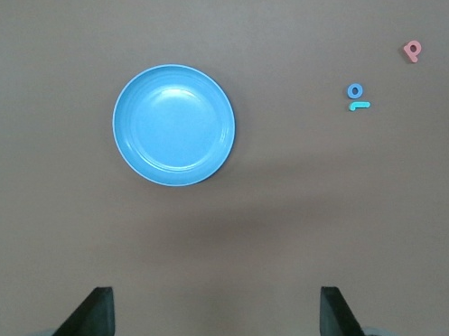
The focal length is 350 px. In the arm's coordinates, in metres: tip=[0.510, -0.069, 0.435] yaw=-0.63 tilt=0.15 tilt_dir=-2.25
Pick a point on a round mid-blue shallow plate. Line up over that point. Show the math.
Round mid-blue shallow plate: pixel (174, 122)
Spot straight below the gripper: (235, 136)
Gap right in the image ≈ -0.101 m
Gap up in the image ≈ 0.027 m
Image right, in the arm's axes = (cos(yaw), sin(yaw)) = (cos(-0.63), sin(-0.63)) = (0.808, -0.589)
Image up, in the arm's axes = (-sin(yaw), cos(yaw)) = (0.589, 0.808)
Move = gap right × image right + gap up × image up = -0.101 × (0.808, -0.589) + 0.027 × (0.589, 0.808) = (-0.066, 0.081) m
Goal = tip + move = (0.510, -0.069) + (-0.066, 0.081) = (0.444, 0.012) m
Length of the move = √((-0.066)² + 0.081²) = 0.104 m
Lined up already (within 0.02 m)? 0.104 ≥ 0.02, so no
